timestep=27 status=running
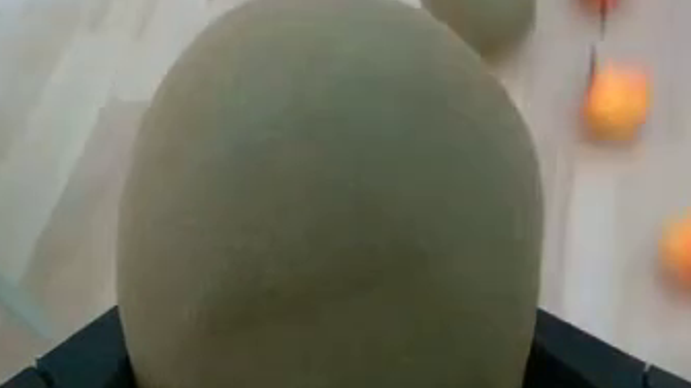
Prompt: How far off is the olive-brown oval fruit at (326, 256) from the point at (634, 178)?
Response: 31.1 centimeters.

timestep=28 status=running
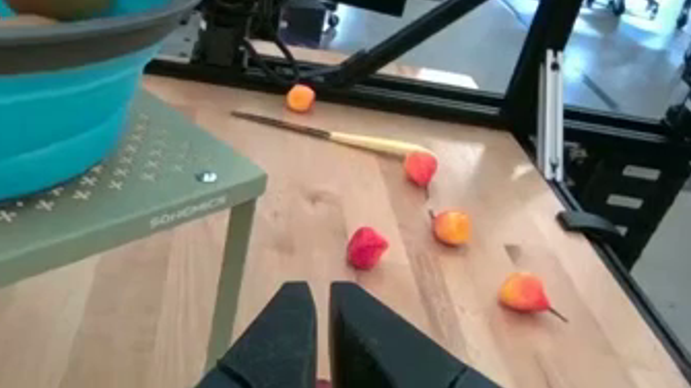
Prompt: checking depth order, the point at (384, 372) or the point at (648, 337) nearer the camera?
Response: The point at (384, 372).

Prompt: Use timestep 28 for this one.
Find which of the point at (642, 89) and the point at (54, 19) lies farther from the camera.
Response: The point at (642, 89).

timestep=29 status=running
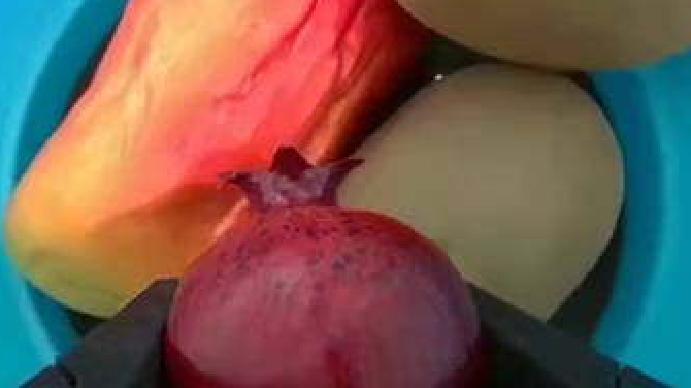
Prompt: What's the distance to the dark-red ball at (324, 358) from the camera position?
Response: 8.0 centimeters.

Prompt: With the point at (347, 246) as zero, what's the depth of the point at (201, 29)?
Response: 3.4 centimeters.

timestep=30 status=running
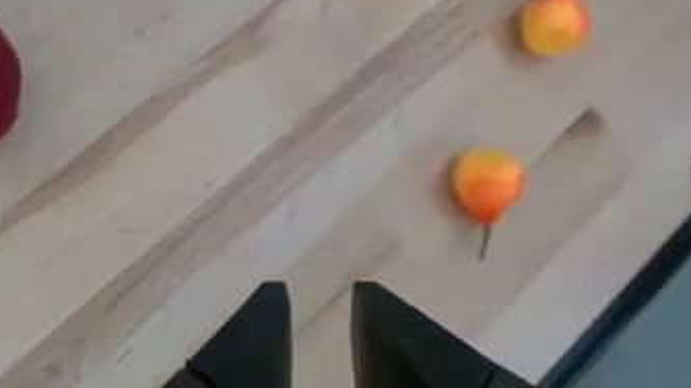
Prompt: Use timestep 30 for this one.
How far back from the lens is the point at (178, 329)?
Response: 27.8 centimeters.

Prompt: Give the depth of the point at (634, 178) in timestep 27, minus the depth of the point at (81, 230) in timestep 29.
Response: 22.6 centimeters.

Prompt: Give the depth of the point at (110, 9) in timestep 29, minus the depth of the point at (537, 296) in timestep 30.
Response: -21.4 centimeters.

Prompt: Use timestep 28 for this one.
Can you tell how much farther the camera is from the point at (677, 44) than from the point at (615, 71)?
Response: 85.5 centimeters.

